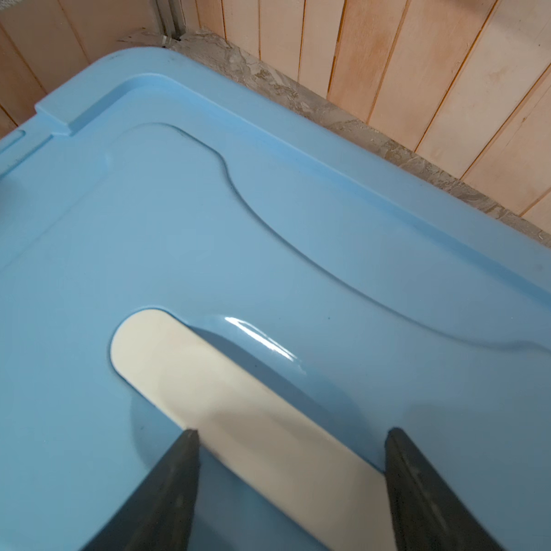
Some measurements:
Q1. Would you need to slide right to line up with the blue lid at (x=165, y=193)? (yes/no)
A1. no

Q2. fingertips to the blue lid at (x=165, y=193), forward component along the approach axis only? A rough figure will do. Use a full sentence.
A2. Only counting the approach direction, the blue lid at (x=165, y=193) is forward of the fingertip plane by 7 cm.

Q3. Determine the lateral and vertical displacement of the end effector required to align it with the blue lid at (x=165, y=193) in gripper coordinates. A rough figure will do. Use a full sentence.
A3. Aligning the claw with the blue lid at (x=165, y=193) in the gripper frame takes 5 cm to the left and 6 cm up.

